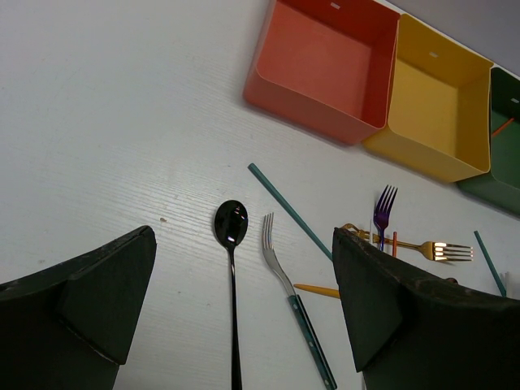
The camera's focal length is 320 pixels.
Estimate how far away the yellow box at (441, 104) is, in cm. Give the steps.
Actual span ≈ 21.1 cm
Edge pixels: (421, 172), (459, 45)
Span in pixels = √((459 - 421)² + (172 - 45)²) = 133 px
Depth = focal length × actual span / span in pixels = 320 × 21.1 / 133 = 50.8 cm
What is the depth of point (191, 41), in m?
0.415
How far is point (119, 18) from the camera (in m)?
0.390
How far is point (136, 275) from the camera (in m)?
0.126
